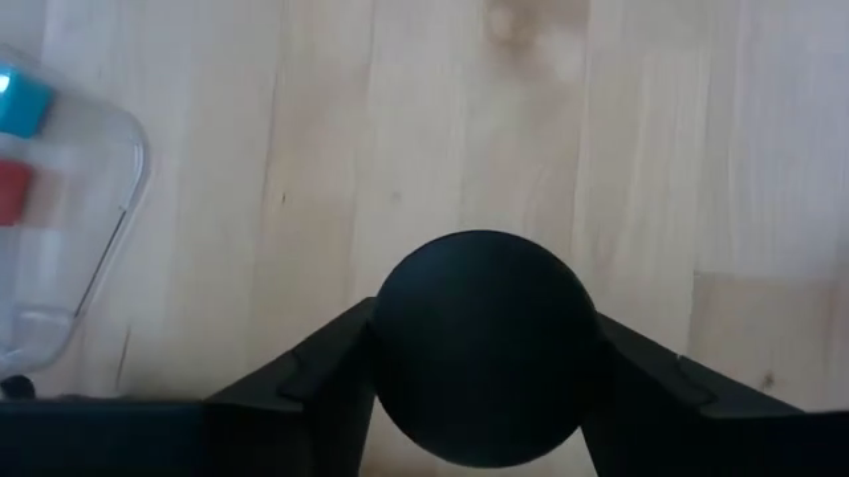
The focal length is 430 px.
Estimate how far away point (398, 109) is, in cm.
19.2
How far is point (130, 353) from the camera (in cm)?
21.4
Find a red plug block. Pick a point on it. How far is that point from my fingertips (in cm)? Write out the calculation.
Where the fingertips would meet: at (467, 317), depth ≈ 11.0 cm
Red plug block: at (16, 172), depth ≈ 22.3 cm
Forward = object depth − fingertip depth = 22.3 − 11.0 = 11.3 cm
Right of the fingertips ≈ -22.6 cm
Down from the fingertips ≈ -5.6 cm
Straight-line distance = √(forward² + right² + down²) = √(11.3² + (-22.6)² + (-5.6)²) = 25.9 cm
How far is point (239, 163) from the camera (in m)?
0.206
